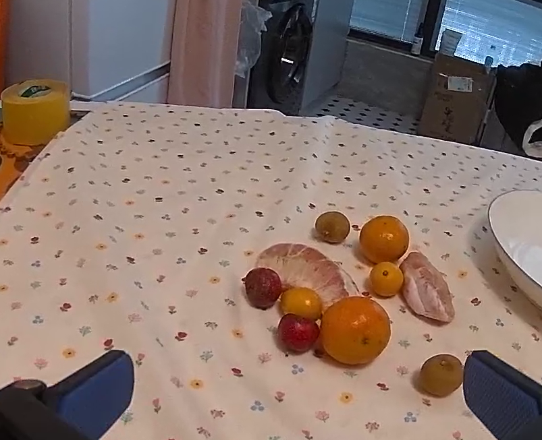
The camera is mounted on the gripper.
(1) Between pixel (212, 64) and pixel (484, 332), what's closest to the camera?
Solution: pixel (484, 332)
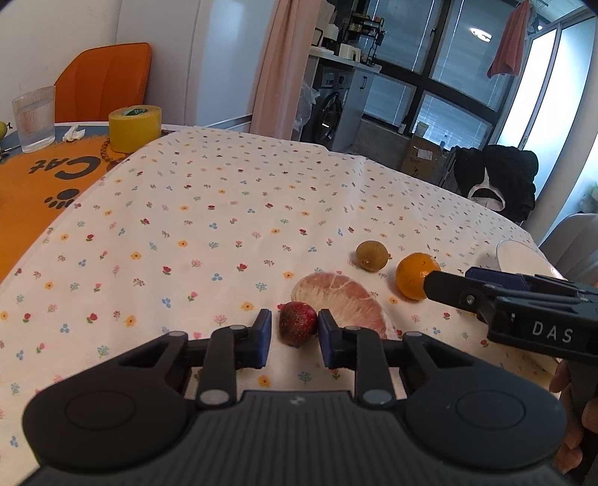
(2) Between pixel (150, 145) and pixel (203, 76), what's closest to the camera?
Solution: pixel (150, 145)
